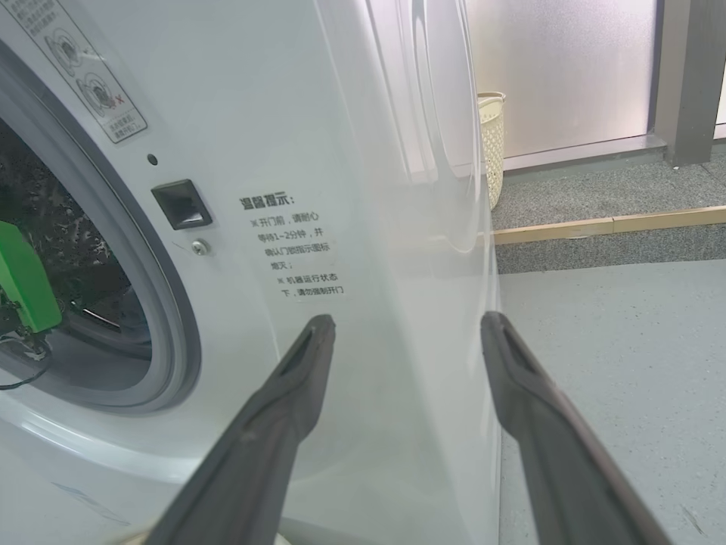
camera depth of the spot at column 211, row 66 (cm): 12.6
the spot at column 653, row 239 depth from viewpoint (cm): 72.9
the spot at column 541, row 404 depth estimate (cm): 7.2
